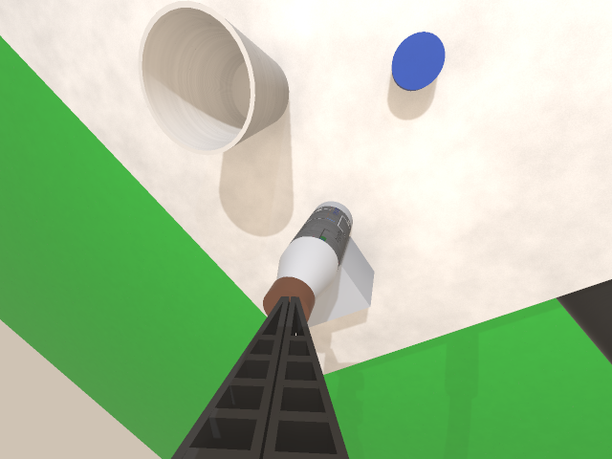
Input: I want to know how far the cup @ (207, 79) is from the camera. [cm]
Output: 21.9 cm
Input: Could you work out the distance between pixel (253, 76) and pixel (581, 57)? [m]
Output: 0.218 m
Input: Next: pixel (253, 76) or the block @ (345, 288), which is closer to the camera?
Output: pixel (253, 76)
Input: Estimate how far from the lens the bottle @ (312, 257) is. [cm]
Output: 17.8 cm
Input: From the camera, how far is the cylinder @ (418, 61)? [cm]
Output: 18.5 cm
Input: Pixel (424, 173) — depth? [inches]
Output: 9.2 in
